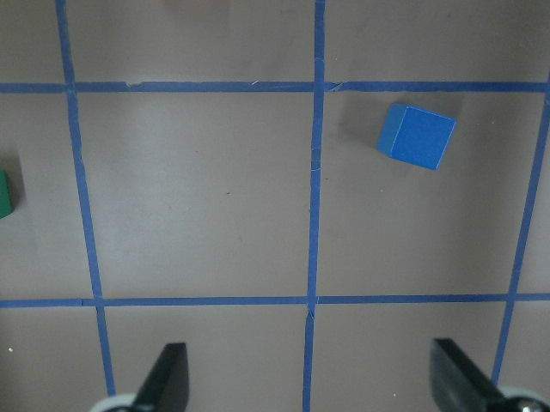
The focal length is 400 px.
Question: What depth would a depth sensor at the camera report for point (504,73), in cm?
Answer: About 39.8 cm

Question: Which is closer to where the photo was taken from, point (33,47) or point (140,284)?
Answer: Point (33,47)

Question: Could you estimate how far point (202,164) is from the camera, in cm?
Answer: About 41.7 cm

